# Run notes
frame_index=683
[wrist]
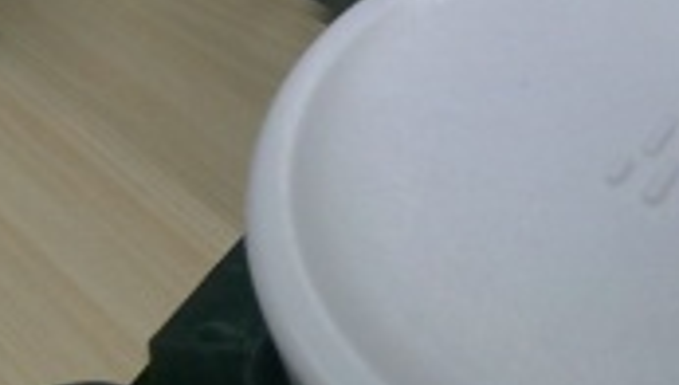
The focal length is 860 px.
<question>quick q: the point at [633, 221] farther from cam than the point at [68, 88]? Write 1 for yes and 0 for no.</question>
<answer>0</answer>
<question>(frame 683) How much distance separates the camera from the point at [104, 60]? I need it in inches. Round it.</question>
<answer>~12 inches</answer>
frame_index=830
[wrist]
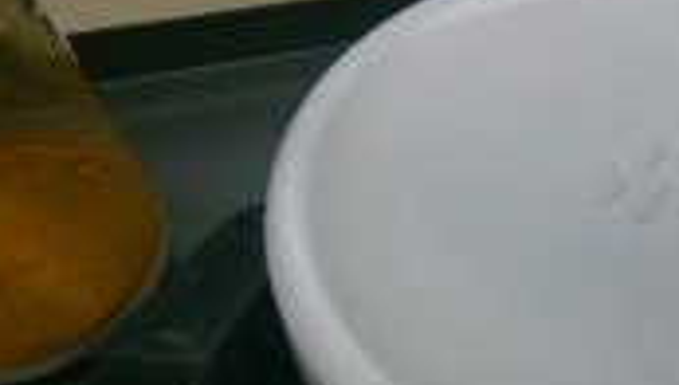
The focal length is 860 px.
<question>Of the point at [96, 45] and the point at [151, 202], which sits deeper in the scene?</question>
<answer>the point at [96, 45]</answer>
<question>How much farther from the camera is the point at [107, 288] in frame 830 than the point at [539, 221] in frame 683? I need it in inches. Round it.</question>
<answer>5 inches</answer>
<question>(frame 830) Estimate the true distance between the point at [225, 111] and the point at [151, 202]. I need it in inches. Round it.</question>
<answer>~3 inches</answer>
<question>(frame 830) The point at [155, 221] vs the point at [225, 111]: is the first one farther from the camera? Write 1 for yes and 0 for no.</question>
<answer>0</answer>
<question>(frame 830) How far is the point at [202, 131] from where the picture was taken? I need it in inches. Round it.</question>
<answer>~11 inches</answer>
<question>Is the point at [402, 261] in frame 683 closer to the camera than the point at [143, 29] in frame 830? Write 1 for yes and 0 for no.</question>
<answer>1</answer>
